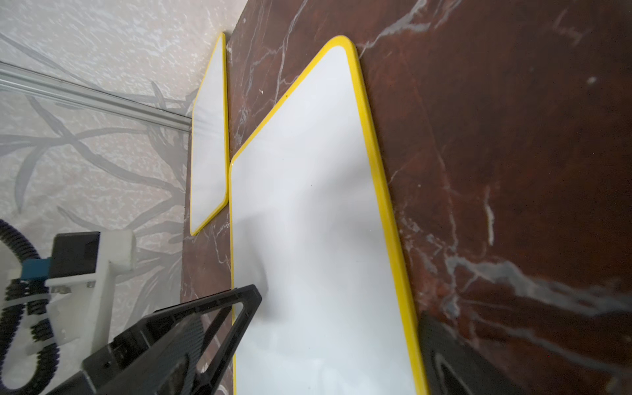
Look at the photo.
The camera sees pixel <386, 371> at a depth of 106 mm.
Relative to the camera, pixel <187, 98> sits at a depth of 547 mm.
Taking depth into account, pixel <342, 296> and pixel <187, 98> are 596 mm apart.
